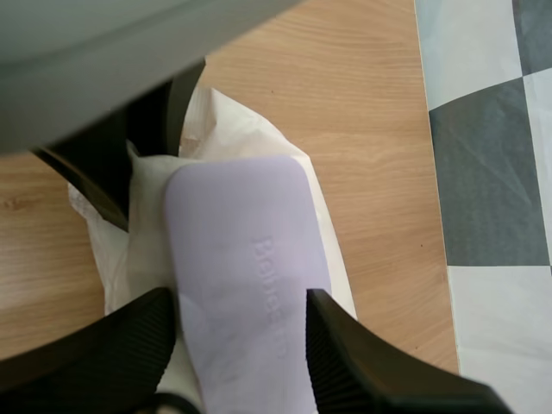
Give me the depth of the lid at pixel (x=241, y=259). Measure in millimeters. Answer in JSON.
Answer: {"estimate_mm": 129}
How far is point (x=234, y=166) from me, looking through this camera (millimeters)? Answer in JSON.
Answer: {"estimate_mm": 132}
Please tell me the depth of point (x=184, y=314) as seen from the camera. Measure in millimeters. Answer in JSON.
Answer: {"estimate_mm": 115}
Does point (x=120, y=330) appear closer to the camera than point (x=254, y=308) in this picture? Answer in JSON.
Answer: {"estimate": true}
Point (x=5, y=248): how much farther than point (x=155, y=297) (millimeters)? Answer in JSON.
Answer: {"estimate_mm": 41}
Where along the depth axis is point (x=504, y=90), counting from the camera (millimeters)? Answer in JSON.
Answer: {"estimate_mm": 277}
